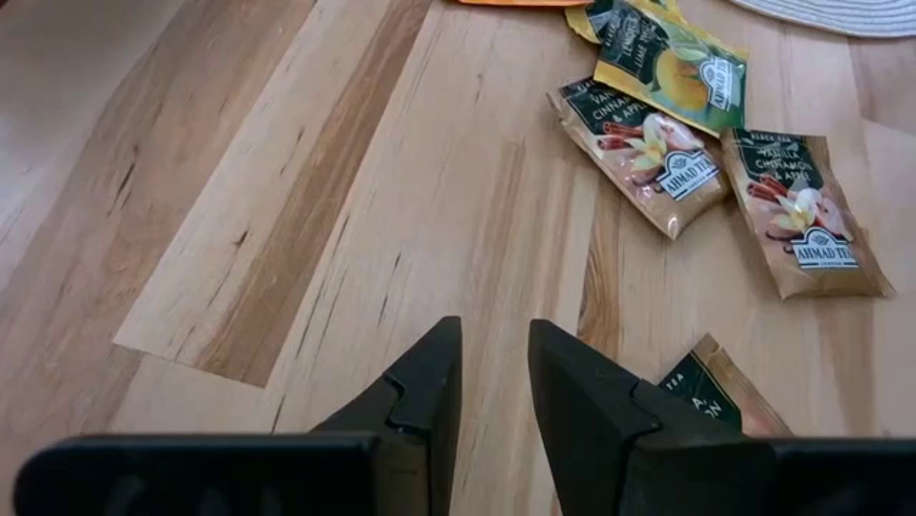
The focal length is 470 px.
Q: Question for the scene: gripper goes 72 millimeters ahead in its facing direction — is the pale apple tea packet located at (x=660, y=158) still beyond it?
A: Yes
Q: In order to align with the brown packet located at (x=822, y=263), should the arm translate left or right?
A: right
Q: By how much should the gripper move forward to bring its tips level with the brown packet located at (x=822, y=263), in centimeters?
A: 7.2
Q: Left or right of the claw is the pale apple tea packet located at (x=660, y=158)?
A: right
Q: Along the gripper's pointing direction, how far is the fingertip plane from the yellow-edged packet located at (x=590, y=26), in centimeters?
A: 14.0
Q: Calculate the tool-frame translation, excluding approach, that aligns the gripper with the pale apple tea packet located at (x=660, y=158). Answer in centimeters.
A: right 6.9 / up 3.1
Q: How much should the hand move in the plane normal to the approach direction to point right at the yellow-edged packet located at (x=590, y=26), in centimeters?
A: right 4.9 / up 8.5
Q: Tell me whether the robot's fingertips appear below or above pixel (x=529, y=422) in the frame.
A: Above
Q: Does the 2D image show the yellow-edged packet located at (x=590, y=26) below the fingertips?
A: No
